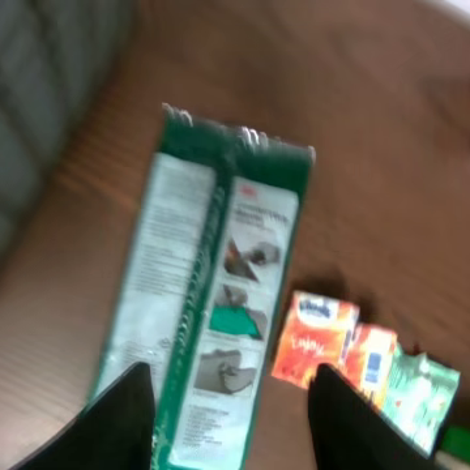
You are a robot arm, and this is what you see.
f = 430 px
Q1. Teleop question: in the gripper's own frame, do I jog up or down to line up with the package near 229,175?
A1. For pointing at the package near 229,175, the required vertical shift in the gripper's own frame is down.

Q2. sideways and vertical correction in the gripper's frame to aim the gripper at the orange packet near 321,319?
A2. The gripper should go 0.079 meters right and 0.147 meters down.

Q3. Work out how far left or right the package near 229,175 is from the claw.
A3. For the package near 229,175: 0.001 meters right.

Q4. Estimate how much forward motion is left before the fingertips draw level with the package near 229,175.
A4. 0.293 meters along the approach axis.

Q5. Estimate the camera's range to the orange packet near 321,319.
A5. Roughly 0.355 meters from the viewpoint.

